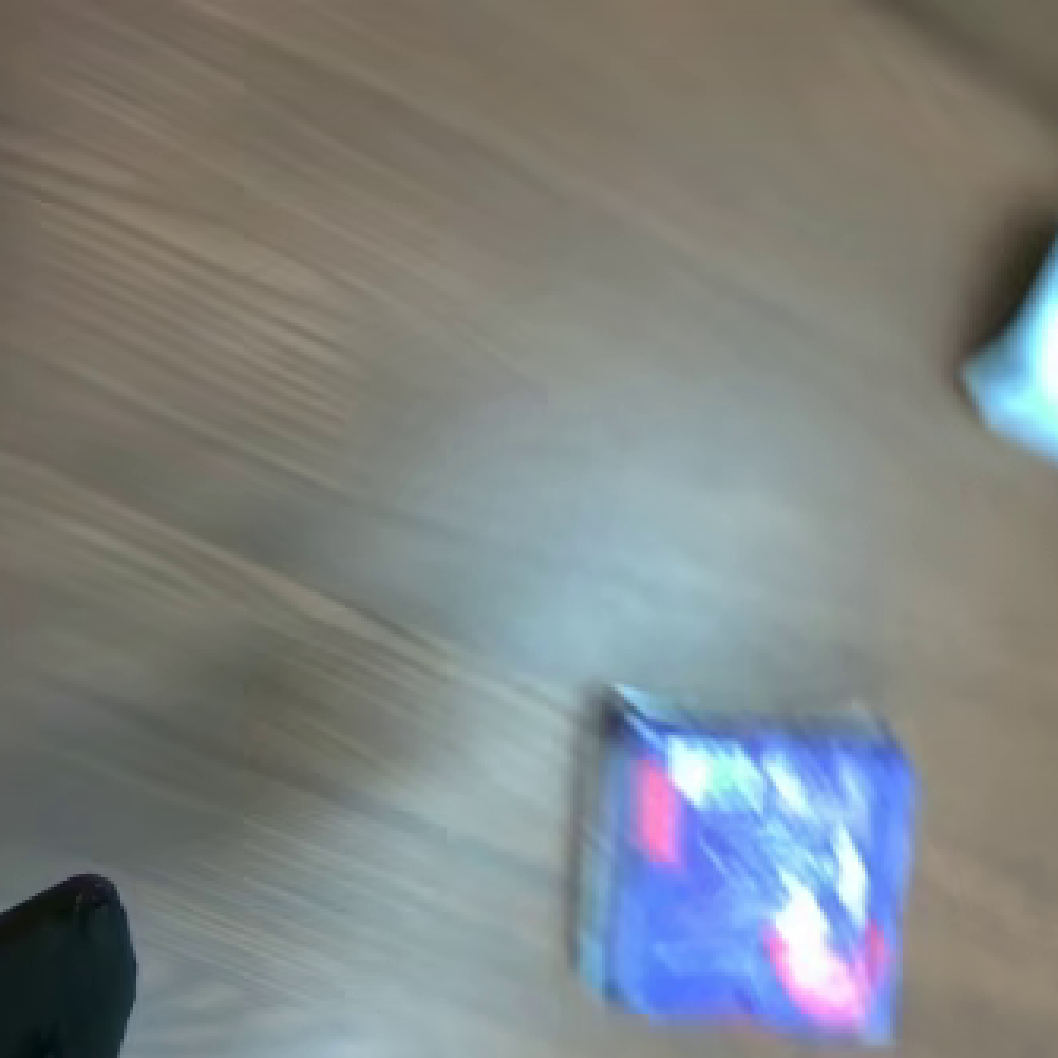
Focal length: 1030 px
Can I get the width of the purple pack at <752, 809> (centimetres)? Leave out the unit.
14.0
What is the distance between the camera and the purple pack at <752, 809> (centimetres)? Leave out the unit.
41.8
